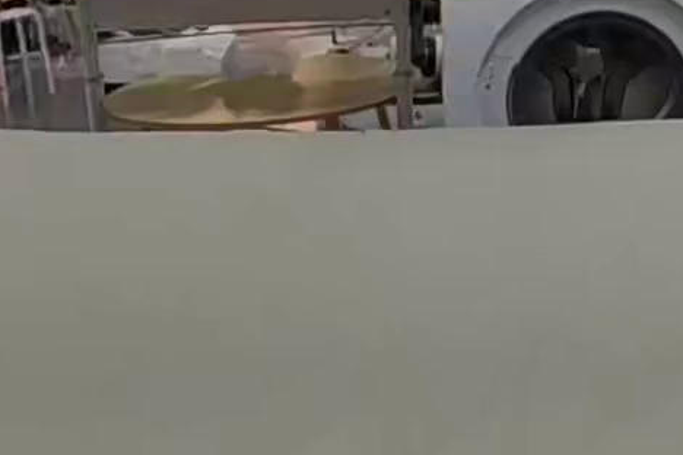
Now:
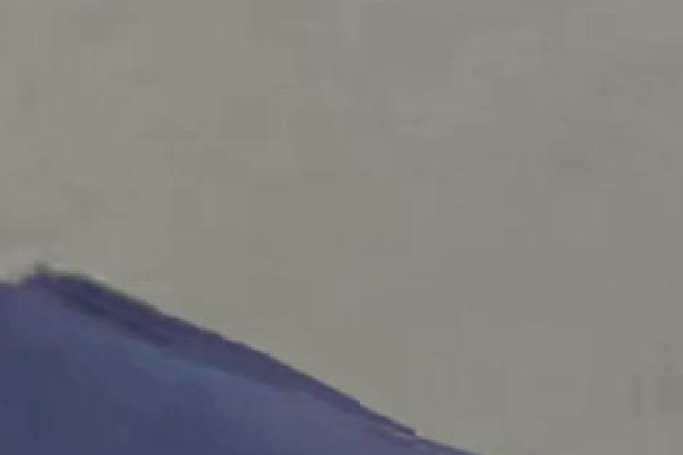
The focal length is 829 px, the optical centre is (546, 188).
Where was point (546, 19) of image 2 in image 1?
out of view
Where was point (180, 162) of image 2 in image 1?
out of view
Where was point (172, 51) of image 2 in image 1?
out of view
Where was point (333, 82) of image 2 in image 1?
out of view
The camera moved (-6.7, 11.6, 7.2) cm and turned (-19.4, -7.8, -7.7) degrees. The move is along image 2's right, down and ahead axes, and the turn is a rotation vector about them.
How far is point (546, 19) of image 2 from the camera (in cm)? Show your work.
Same point in image 1: out of view, so can't triangulate
Estimated depth ≈ 28.4 cm
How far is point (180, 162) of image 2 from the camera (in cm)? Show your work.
Same point in image 1: out of view, so can't triangulate
Estimated depth ≈ 21.6 cm
